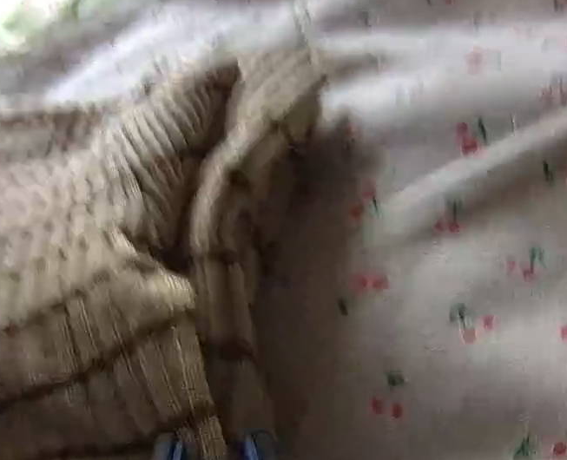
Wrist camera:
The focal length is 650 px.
Determine whether the surface at (214, 299) is positioned farther from the camera than the surface at (212, 134). Return a boolean.
Answer: false
What's the extra depth of the surface at (208, 22) beyond the surface at (558, 141), in inches?
Answer: 8.8 inches
Give me the range from the camera to the surface at (105, 230). In inches, please.
Answer: 8.6 inches
If I drew a straight line from the surface at (518, 132) to the surface at (214, 299), how long would it be, in inches?
Answer: 4.6 inches
The surface at (518, 132) is how far from the camera, in inches?
Answer: 8.3 inches
Compute the depth of the surface at (288, 262) in camera coordinates. In inches, please.
Answer: 9.3 inches
